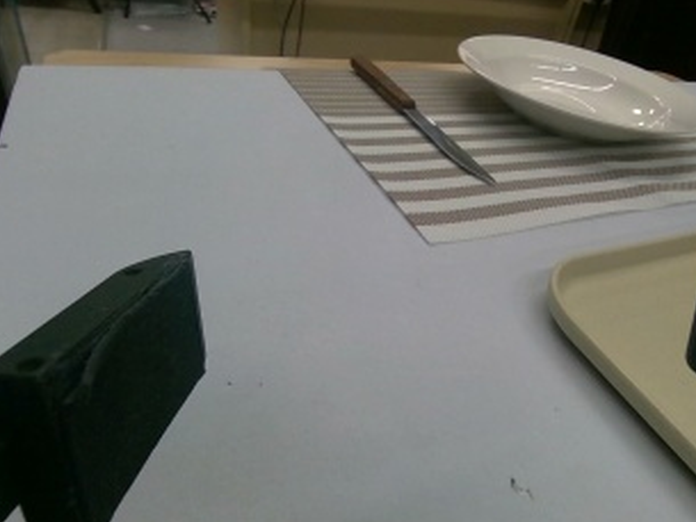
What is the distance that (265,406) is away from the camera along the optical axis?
0.527 ft

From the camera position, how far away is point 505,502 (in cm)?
14.1

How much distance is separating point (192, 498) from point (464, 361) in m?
0.10

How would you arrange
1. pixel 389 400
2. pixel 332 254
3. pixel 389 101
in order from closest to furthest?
pixel 389 400
pixel 332 254
pixel 389 101

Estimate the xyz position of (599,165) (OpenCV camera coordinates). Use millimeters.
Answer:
(183, -70, 345)

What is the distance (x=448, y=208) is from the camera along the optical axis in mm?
268

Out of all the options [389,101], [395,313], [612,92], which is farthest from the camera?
[612,92]

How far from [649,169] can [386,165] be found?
0.21m

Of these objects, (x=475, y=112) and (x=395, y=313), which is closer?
(x=395, y=313)

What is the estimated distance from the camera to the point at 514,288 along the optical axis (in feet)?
0.72

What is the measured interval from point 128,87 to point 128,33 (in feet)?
8.85

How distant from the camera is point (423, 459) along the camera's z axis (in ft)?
0.49

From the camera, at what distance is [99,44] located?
7.984 feet

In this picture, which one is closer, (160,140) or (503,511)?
(503,511)

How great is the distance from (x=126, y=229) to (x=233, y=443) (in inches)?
4.68

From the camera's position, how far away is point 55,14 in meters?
2.72

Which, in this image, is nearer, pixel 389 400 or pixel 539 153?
pixel 389 400

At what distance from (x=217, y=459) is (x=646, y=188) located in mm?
322

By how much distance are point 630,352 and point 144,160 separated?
0.826ft

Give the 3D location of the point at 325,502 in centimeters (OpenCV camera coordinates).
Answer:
(-0.6, 6.7, 13.8)

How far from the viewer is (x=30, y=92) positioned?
1.048 feet

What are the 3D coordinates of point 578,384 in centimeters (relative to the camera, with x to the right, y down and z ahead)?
(8.7, 4.6, 17.8)

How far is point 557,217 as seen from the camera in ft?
0.91
